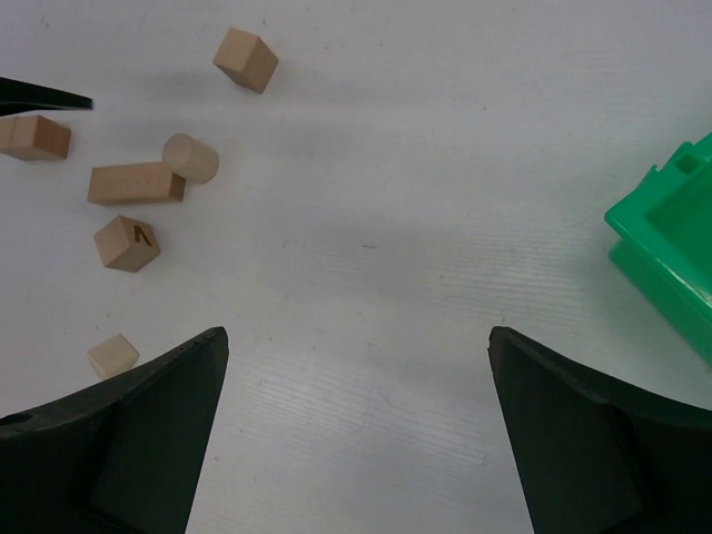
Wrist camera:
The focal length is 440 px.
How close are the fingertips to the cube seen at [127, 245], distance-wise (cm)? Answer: 25.5 centimetres.
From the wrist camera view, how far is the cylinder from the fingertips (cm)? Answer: 23.9 centimetres.
